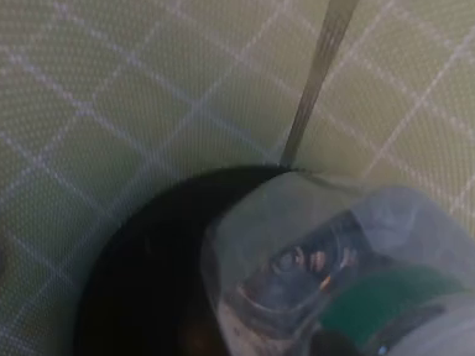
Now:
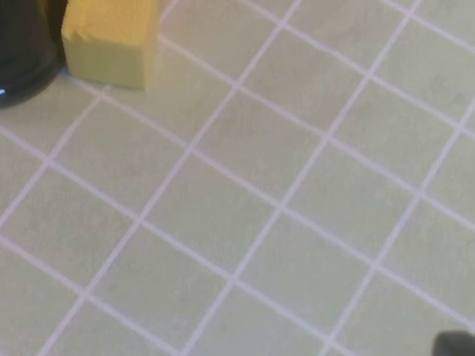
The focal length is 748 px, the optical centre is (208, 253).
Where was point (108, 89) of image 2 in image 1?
out of view
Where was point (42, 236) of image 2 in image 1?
out of view
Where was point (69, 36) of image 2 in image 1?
out of view
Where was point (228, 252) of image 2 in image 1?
out of view
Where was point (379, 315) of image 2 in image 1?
out of view
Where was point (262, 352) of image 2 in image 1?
out of view
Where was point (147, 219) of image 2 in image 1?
out of view
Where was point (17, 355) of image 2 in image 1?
out of view
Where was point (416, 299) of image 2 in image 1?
out of view
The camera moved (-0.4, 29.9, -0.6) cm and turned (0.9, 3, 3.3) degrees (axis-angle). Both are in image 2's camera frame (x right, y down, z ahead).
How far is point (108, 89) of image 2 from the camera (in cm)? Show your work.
Match in image 1: out of view, so can't triangulate
Depth by eye ≈ 34.9 cm
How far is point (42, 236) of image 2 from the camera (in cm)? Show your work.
Match in image 1: out of view, so can't triangulate
Depth by eye ≈ 32.6 cm
